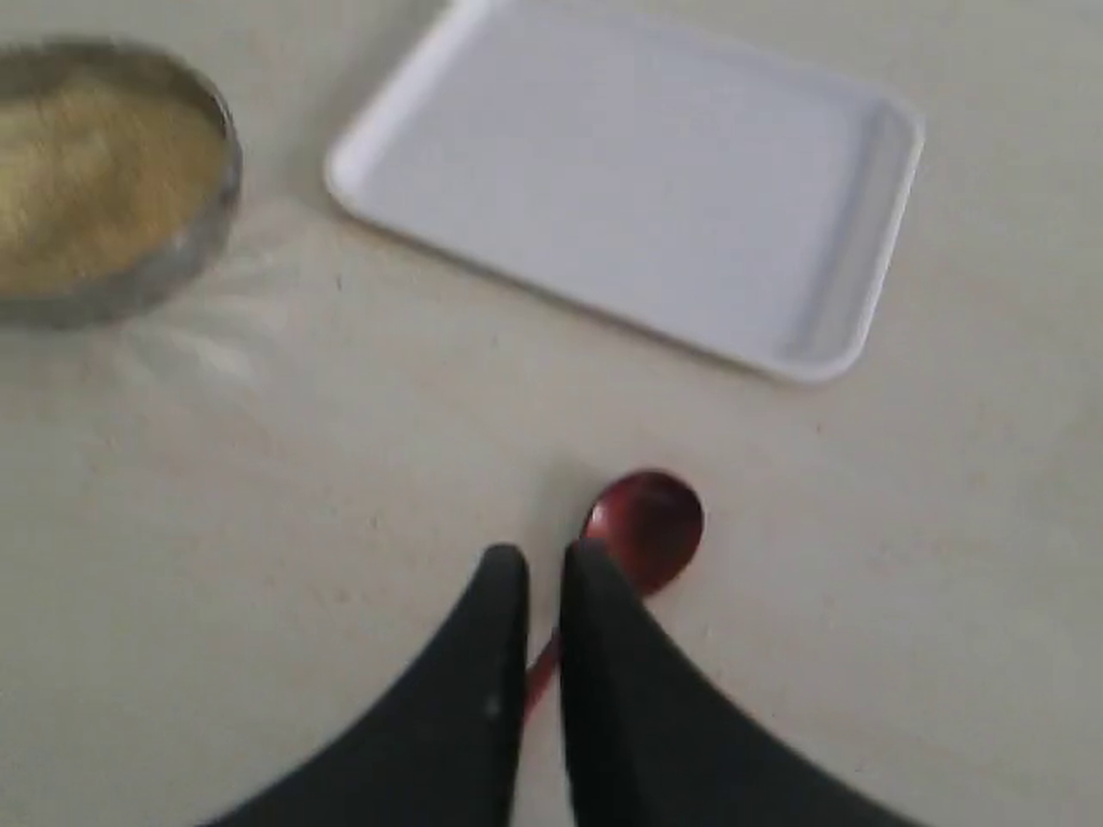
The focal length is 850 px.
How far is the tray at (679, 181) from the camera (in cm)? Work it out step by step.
Actual span ≈ 26.4 cm
Edge pixels: (386, 85), (890, 253)
Span in pixels = √((890 - 386)² + (253 - 85)²) = 531 px
Depth = focal length × actual span / span in pixels = 850 × 26.4 / 531 = 42.3 cm
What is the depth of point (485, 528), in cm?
33.5
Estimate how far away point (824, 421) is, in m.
0.369
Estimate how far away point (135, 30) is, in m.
0.460
